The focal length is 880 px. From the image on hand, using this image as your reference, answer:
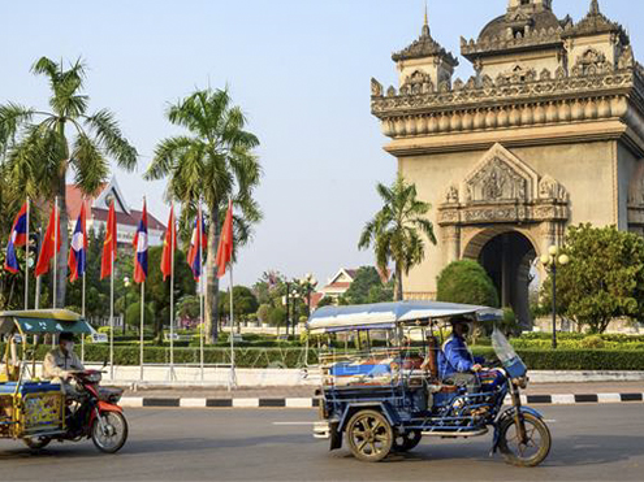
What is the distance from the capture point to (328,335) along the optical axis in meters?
11.3

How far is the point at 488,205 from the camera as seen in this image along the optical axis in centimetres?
4445

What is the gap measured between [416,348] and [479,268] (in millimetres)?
29142

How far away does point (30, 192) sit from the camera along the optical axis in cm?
2464

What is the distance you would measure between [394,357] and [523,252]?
1684 inches

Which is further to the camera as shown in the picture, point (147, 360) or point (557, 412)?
point (147, 360)

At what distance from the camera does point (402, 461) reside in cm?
965

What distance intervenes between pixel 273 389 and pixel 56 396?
1123cm

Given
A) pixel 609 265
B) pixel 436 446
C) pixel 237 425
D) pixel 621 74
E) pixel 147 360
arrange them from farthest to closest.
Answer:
pixel 621 74 > pixel 609 265 > pixel 147 360 > pixel 237 425 > pixel 436 446

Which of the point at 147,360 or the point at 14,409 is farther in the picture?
the point at 147,360

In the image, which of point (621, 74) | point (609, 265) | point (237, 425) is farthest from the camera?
point (621, 74)

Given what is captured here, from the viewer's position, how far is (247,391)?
2063cm

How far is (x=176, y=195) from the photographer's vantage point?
1102 inches

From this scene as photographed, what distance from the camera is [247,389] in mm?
21442

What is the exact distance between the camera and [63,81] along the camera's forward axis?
25548mm

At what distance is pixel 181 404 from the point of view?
17.7 metres

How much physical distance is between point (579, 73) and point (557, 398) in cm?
2870

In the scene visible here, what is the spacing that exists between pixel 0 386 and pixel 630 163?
41.2m

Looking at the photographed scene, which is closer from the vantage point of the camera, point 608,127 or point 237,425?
point 237,425

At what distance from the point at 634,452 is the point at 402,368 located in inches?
110

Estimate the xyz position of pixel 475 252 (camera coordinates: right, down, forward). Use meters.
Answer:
(7.93, 0.61, 45.48)

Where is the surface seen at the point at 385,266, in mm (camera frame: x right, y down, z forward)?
(2874, 1173, 39681)

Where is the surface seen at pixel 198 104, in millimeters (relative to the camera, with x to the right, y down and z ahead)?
(-3930, -4344, 28009)
